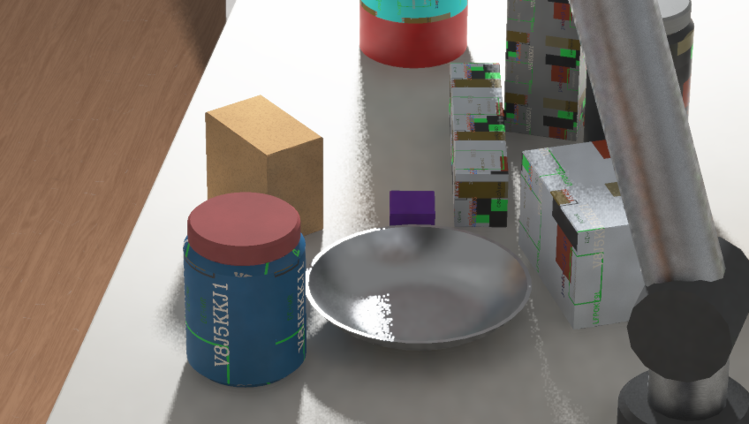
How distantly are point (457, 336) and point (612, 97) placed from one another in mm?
293

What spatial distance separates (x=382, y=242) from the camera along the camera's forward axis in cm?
204.8

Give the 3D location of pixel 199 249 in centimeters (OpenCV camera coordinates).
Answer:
(-11.4, 2.4, 188.3)

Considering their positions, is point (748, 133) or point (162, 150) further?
point (162, 150)

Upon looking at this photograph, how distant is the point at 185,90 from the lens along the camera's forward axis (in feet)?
13.232

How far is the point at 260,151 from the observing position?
2.047 m

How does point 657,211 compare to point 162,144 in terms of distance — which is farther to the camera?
point 162,144

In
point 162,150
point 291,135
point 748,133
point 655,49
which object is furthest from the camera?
point 162,150

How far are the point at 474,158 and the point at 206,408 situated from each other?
1.045 ft

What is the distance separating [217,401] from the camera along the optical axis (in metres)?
1.910

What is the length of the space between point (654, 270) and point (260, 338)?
276 mm

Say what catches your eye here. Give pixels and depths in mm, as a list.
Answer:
- bowl [418, 286]: 2028 mm
- box [578, 232]: 1949 mm

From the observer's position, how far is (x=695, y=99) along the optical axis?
2.281 m

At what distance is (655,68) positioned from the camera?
5.674 feet

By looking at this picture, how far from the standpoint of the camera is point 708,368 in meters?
1.793

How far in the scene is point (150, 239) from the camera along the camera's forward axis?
2090 mm

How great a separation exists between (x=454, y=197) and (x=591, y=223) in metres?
0.175

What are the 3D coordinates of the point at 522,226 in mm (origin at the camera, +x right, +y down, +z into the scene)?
(105, 10, 2069)
